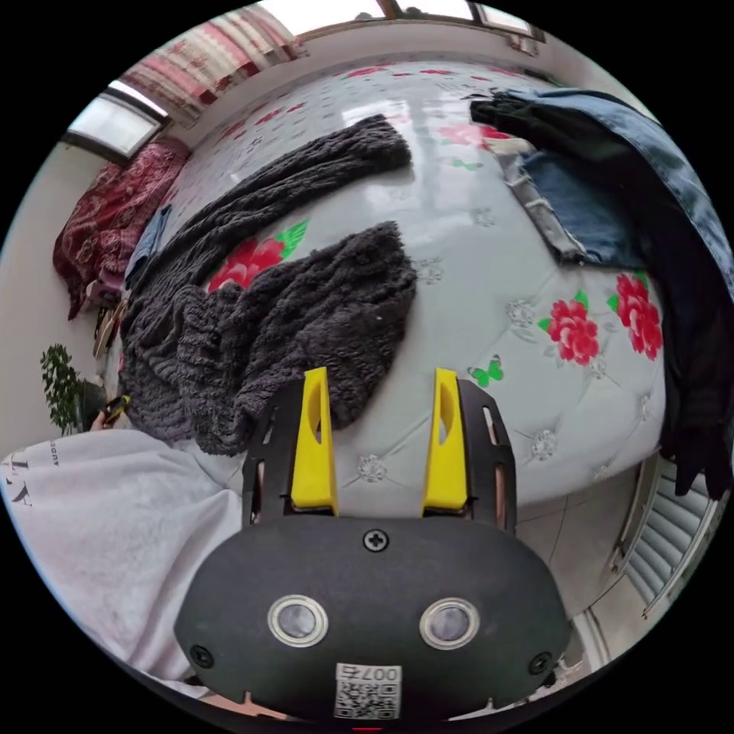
Question: distance camera point (323, 193)
A rough figure will do. Answer in a sentence.
Answer: Its depth is about 28 cm.

Question: distance camera point (298, 253)
A rough figure will do. Answer in a sentence.
Answer: Its depth is about 28 cm.

Question: distance camera point (529, 391)
A rough figure will do. Answer in a sentence.
Answer: Its depth is about 19 cm.

Question: distance camera point (306, 241)
A rough figure will do. Answer in a sentence.
Answer: Its depth is about 28 cm.

Question: distance camera point (260, 257)
A rough figure will do. Answer in a sentence.
Answer: Its depth is about 31 cm.

Question: distance camera point (241, 199)
A rough figure will do. Answer in a sentence.
Answer: Its depth is about 30 cm.

Question: What is the Euclidean distance between point (529, 391) and point (531, 479)? A rough figure will do. Answer in a sentence.
Answer: I'd say 10 cm.

